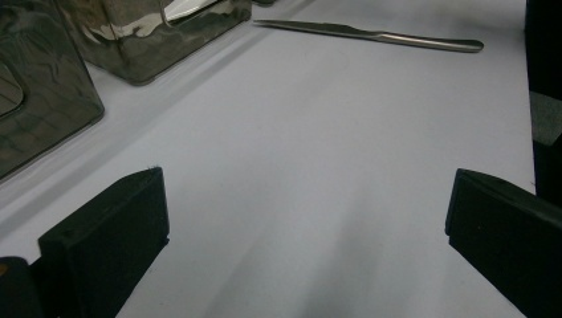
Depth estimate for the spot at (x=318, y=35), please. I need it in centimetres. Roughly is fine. 28
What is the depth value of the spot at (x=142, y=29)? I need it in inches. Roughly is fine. 7
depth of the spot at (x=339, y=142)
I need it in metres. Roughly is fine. 0.19
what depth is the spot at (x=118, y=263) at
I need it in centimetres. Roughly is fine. 7
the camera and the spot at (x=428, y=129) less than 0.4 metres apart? Yes.
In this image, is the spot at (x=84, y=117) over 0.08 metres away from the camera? Yes.
